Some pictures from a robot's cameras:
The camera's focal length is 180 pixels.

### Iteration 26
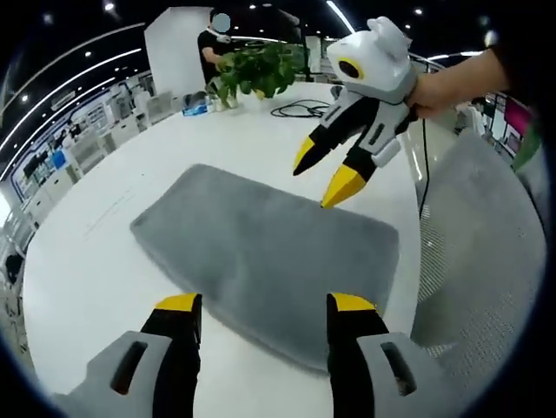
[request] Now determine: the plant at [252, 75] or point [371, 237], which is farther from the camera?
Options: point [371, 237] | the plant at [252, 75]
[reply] the plant at [252, 75]
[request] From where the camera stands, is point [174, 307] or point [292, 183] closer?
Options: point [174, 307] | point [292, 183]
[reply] point [174, 307]
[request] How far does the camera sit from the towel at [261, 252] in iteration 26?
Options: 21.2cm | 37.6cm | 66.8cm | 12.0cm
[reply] 21.2cm
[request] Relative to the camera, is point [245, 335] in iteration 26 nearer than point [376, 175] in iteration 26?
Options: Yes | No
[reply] Yes

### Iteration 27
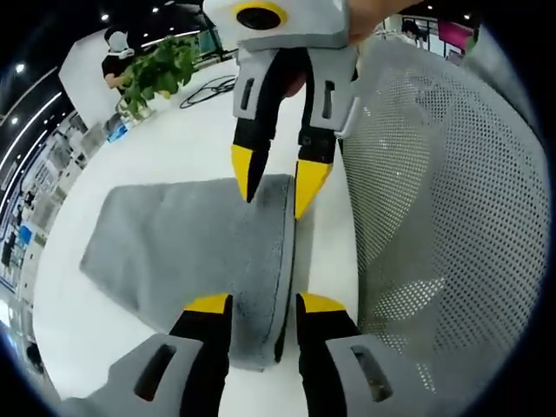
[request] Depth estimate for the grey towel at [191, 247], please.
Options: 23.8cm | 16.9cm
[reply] 16.9cm
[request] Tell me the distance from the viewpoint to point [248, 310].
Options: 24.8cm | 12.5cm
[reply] 12.5cm
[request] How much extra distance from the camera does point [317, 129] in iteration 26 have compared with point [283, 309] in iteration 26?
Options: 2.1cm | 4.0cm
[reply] 4.0cm
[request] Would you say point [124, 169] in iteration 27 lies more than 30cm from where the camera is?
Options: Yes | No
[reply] Yes
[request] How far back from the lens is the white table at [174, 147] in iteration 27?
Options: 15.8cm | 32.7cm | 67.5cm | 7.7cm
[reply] 32.7cm
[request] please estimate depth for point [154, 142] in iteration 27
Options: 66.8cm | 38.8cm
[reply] 38.8cm
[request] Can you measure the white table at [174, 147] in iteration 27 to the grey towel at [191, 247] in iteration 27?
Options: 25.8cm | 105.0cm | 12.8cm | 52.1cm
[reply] 25.8cm
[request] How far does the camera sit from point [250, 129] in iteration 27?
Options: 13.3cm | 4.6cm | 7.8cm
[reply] 13.3cm
